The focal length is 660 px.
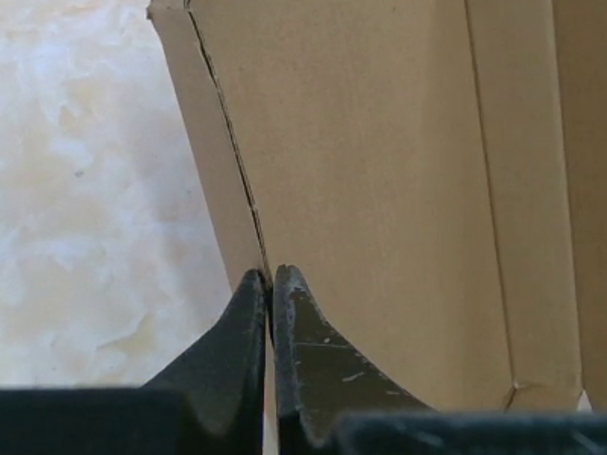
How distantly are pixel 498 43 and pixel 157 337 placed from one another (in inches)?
7.32

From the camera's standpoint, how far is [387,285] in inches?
7.90

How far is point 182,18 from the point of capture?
143mm

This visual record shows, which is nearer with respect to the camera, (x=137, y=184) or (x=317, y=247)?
(x=317, y=247)

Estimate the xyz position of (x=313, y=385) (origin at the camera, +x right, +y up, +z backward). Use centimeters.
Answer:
(0.1, -2.0, -8.3)

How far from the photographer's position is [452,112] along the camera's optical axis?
7.90 inches

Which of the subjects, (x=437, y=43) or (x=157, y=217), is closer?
(x=437, y=43)

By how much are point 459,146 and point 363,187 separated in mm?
41

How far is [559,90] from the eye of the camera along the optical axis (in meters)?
0.206

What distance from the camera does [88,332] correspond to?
0.285m

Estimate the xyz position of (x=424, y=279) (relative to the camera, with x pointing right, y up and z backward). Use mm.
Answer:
(38, -16, -211)

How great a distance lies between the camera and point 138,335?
28.9 cm

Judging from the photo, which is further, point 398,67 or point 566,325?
point 566,325

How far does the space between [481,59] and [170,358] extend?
0.583ft

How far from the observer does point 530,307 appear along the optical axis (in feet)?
0.795

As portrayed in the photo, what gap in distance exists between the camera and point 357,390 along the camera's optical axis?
0.270ft

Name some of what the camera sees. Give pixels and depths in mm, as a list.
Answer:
- box (380, 137): 184 mm

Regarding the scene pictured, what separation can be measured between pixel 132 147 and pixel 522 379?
0.709ft
